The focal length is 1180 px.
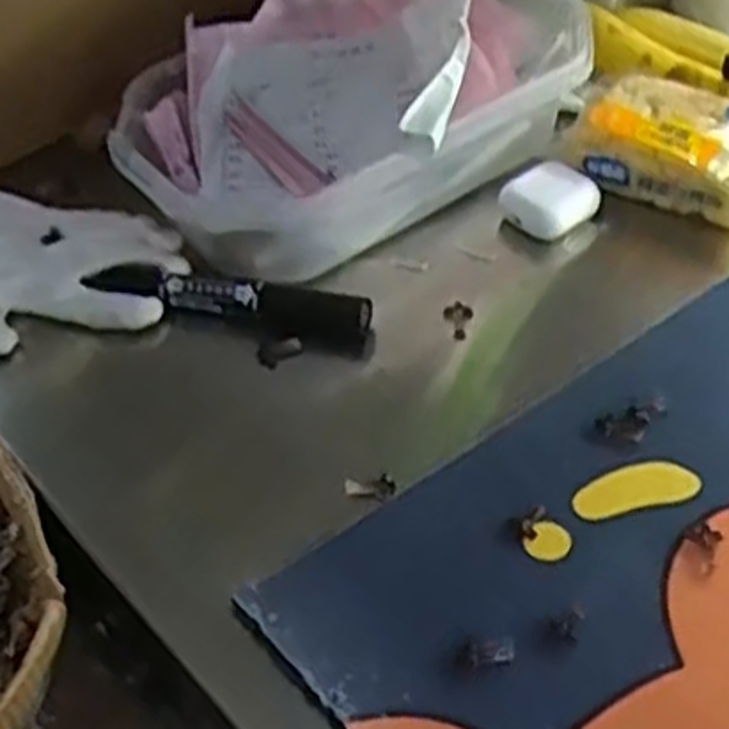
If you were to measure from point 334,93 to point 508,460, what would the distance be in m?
0.260

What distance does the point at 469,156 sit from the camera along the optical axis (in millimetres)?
644

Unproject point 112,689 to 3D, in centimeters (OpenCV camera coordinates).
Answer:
(-12.1, 15.6, 56.2)

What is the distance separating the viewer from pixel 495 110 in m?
0.634

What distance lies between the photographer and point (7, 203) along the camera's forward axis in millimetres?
729

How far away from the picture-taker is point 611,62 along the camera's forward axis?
0.735 meters

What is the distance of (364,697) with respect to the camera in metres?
0.447

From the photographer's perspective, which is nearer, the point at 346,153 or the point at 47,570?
the point at 47,570

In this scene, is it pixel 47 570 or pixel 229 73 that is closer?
pixel 47 570

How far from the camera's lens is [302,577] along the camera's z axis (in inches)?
19.36

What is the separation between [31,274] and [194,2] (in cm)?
23.6

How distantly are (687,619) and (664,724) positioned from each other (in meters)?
0.048

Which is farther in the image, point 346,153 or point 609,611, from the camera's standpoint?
point 346,153

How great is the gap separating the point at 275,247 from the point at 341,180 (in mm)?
72

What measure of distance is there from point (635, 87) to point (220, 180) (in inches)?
9.60

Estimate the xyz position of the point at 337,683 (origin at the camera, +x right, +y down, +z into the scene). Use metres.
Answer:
(-0.010, 0.123, 0.451)

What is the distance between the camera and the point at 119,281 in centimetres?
68.0

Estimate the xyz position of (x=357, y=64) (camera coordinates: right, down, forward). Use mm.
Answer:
(-4, -170, 684)

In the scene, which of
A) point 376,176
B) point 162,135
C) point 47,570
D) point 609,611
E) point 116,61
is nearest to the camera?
point 609,611

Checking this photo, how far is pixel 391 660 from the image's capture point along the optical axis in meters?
0.456

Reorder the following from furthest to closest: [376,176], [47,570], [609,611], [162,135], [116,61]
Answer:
1. [116,61]
2. [162,135]
3. [376,176]
4. [47,570]
5. [609,611]

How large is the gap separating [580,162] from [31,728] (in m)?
0.411

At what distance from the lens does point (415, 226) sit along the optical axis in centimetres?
65.8
